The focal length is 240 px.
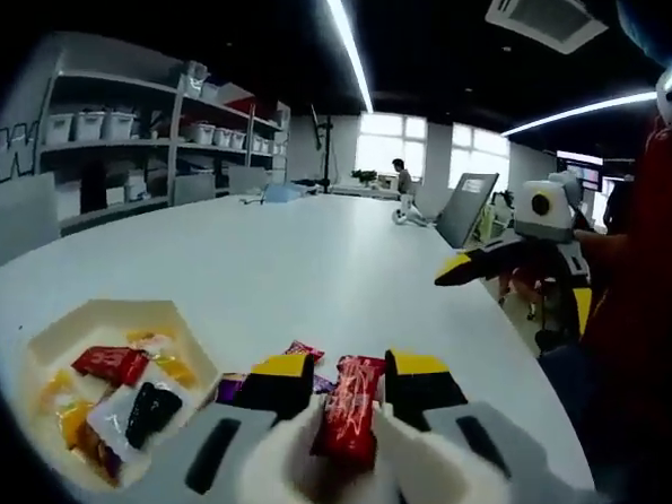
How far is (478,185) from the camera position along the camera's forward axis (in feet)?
2.91

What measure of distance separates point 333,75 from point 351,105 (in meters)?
1.53

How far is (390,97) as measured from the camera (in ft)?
14.21

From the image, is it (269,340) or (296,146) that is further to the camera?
(296,146)

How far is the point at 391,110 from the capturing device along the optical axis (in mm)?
4911

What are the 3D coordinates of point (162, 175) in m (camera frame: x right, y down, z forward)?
(-2.157, -0.920, 2.244)

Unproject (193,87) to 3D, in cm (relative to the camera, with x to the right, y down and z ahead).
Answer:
(-160.7, -180.0, 180.8)

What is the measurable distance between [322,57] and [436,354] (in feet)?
13.59

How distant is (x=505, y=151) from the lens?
4.61m

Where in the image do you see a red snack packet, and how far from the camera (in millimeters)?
(350, 418), 103 millimeters

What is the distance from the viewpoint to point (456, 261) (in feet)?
0.79

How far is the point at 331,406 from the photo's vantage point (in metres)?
0.11

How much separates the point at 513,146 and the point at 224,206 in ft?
22.11

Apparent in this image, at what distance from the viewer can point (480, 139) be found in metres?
4.69

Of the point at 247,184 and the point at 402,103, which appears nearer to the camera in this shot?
the point at 247,184

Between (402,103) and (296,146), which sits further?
(296,146)

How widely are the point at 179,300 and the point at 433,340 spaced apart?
0.988ft

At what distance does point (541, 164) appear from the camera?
4.35 metres

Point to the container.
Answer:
(58, 335)
